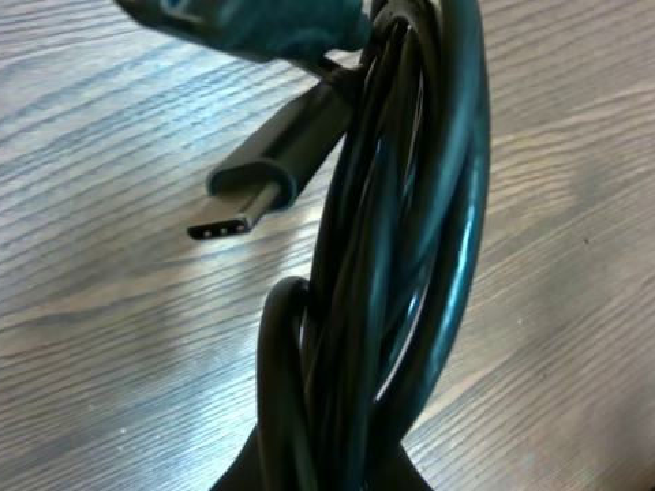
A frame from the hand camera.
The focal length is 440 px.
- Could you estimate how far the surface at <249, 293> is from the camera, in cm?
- 27.3 cm
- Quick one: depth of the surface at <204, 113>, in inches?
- 10.0 in
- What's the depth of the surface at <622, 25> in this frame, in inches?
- 13.9 in
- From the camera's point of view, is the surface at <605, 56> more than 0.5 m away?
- nope
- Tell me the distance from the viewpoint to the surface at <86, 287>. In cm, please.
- 24.2 cm
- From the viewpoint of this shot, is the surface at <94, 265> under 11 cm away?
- nope
